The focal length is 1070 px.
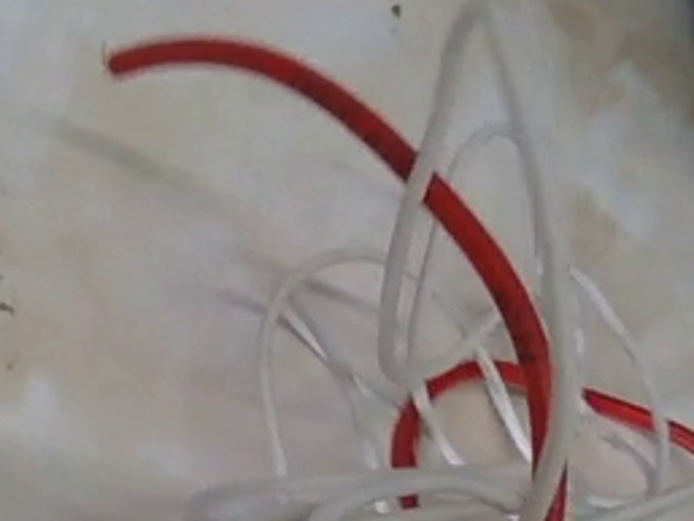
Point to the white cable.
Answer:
(487, 82)

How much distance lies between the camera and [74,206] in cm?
14.6

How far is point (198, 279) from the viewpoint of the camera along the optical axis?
151 millimetres

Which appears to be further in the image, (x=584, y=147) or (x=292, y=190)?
(x=584, y=147)

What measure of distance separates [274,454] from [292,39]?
0.065 m

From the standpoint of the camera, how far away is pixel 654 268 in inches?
7.50

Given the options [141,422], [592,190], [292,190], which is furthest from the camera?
[592,190]

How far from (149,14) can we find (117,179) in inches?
1.04

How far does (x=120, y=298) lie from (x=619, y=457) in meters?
0.086

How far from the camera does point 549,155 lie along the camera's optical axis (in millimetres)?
186

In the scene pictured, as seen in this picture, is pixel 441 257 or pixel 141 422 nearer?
pixel 141 422

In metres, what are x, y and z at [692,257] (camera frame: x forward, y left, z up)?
(0.195, -0.062, 0.000)

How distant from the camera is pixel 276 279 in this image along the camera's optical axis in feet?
0.513

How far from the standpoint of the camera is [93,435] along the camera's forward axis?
0.137 meters

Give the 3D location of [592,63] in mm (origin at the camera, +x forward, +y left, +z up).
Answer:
(197, -43, 34)

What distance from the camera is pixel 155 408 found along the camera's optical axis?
5.59 inches

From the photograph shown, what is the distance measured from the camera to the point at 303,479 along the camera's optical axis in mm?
148
